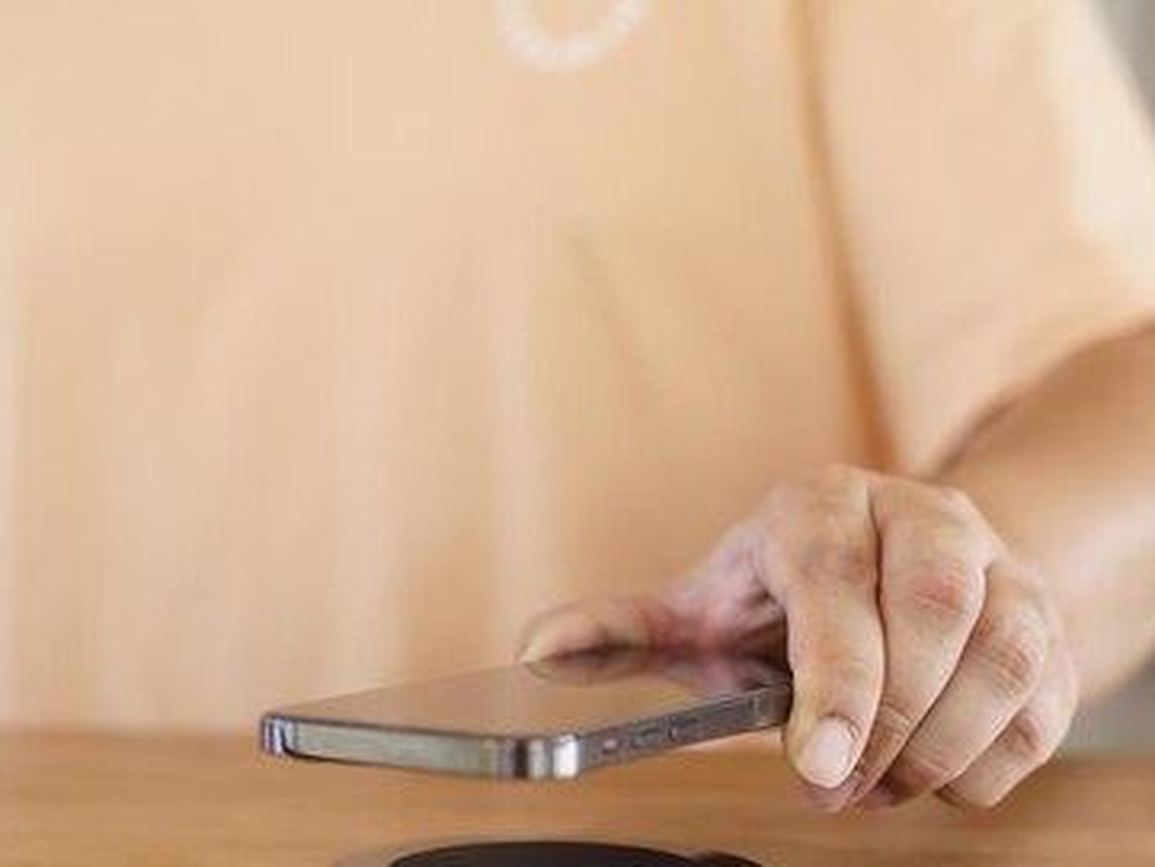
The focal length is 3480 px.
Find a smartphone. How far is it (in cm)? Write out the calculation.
Position in the image: (542, 715)
Opposite edges: (260, 740), (791, 689)
Apparent span = √((791 - 260)² + (740 - 689)²) = 533 px
True span ≈ 11.3 cm
Depth = focal length × true span / apparent span = 3480 × 11.3 / 533 = 73.8 cm
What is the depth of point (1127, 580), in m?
1.034
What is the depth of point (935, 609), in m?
0.787
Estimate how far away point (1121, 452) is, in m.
1.047
